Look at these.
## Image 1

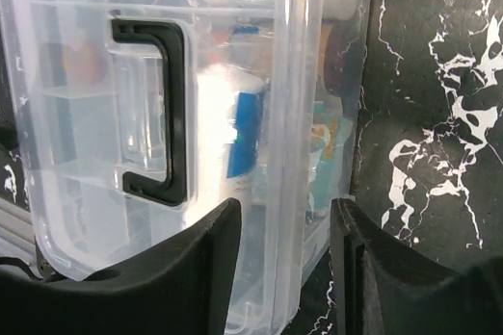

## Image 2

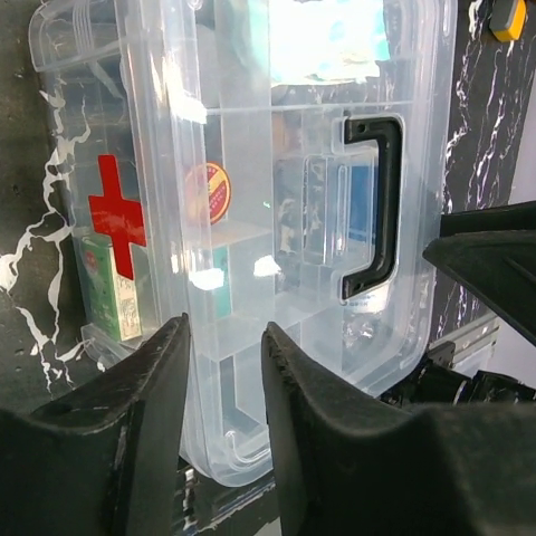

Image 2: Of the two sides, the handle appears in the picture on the right.
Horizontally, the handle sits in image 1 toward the left.
